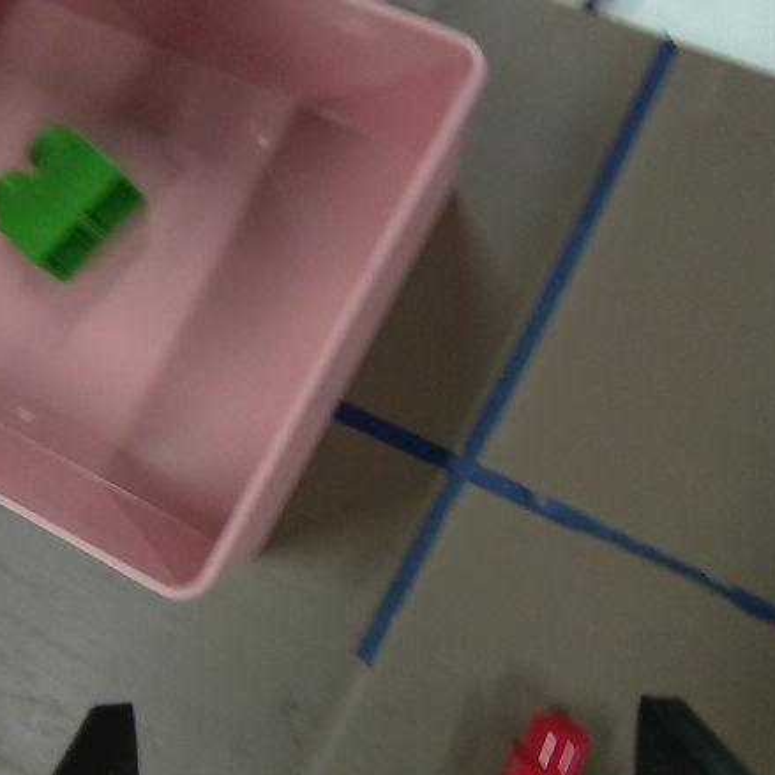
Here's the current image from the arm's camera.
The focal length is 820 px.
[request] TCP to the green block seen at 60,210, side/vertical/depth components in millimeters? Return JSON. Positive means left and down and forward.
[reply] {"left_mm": 140, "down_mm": -134, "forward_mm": 258}
